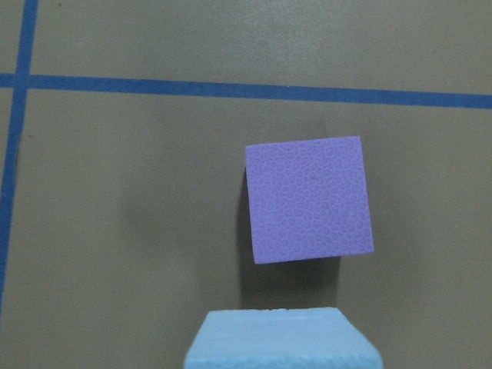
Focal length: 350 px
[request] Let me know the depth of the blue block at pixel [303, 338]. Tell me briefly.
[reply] Approximately 11.9 cm.
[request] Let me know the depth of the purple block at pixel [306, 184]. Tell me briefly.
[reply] Approximately 18.3 cm.
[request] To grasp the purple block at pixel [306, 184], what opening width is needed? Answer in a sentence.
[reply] I'd put it at 6.0 cm.
